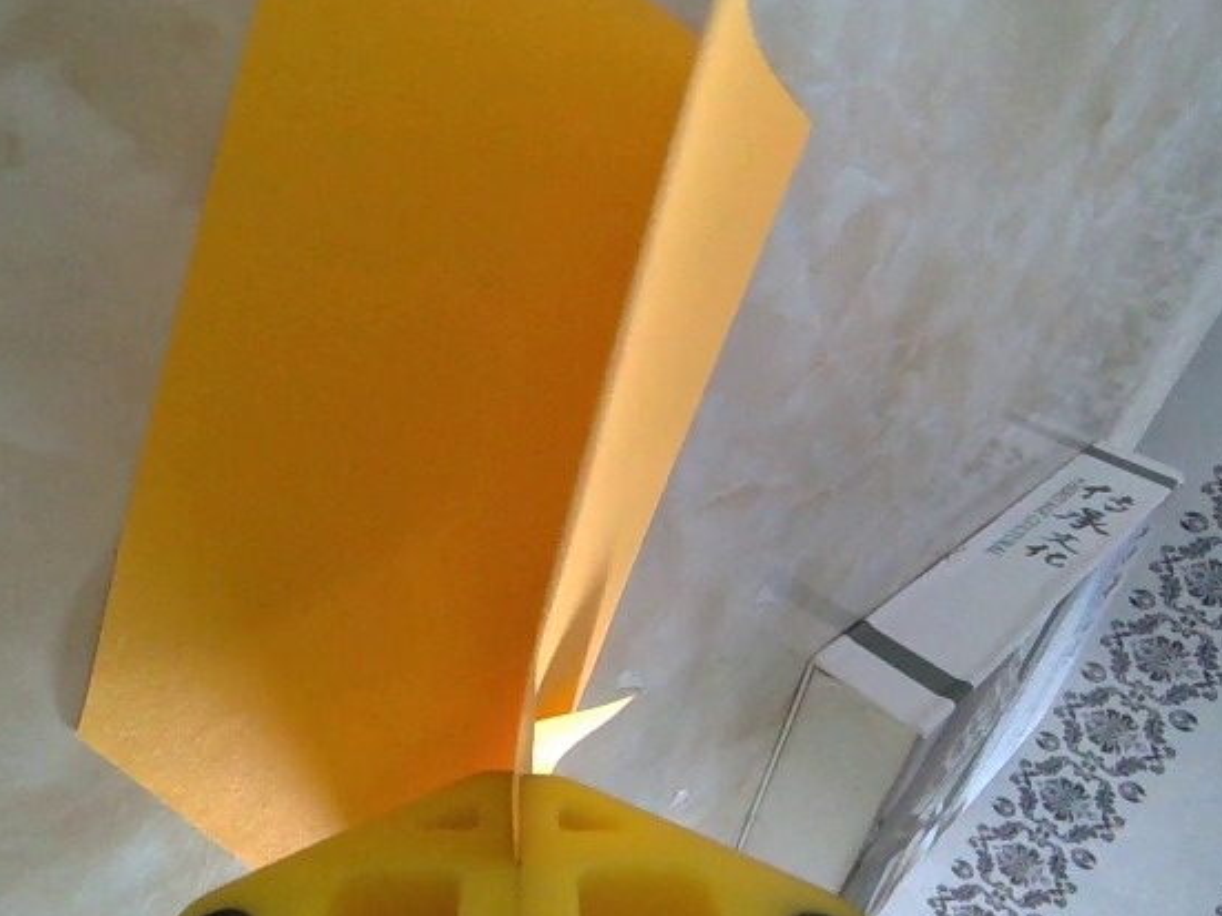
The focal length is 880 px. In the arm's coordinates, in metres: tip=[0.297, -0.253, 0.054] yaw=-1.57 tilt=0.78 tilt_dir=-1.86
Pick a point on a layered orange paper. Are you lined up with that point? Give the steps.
Layered orange paper: at (493, 202)
Going straight down, the gripper lands at: (331, 641)
Gap right in the picture ≈ 0.030 m
Gap up in the picture ≈ 0.050 m
Picture right, in the arm's axes = (cos(yaw), sin(yaw)) = (cos(-1.57), sin(-1.57)) = (0.001, -1.000)
Picture up, in the arm's axes = (-sin(yaw), cos(yaw)) = (1.000, 0.001)
Move = gap right · picture right + gap up · picture up = 0.030 · (0.001, -1.000) + 0.050 · (1.000, 0.001) = (0.050, -0.030) m
New position = tip + move = (0.297, -0.253) + (0.050, -0.030) = (0.347, -0.283) m
Length of the move = √(0.050² + (-0.030)²) = 0.058 m
Lined up (within 0.02 m)? 0.058 ≥ 0.02, so no
